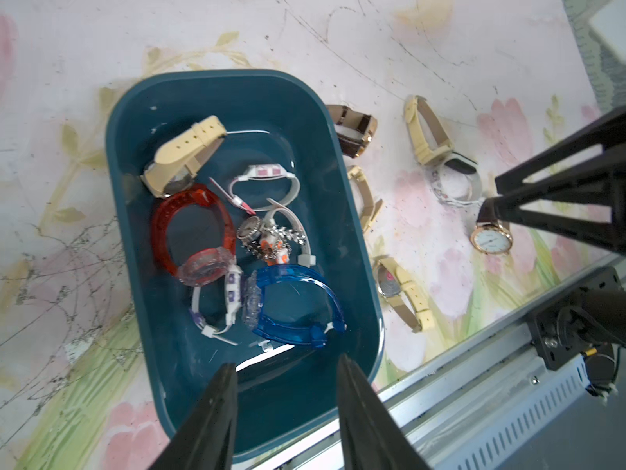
Distance between end-effector fingertips and the box @ (162, 317), in cm?
13.2 centimetres

